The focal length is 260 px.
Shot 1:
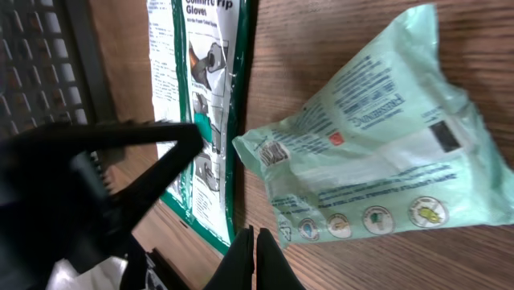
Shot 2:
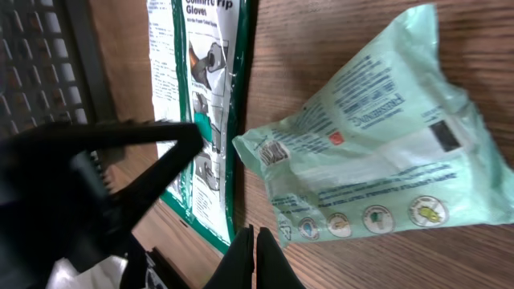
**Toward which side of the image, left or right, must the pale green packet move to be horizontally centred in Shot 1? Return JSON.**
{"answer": "left"}

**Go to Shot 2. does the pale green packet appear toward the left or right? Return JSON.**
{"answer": "right"}

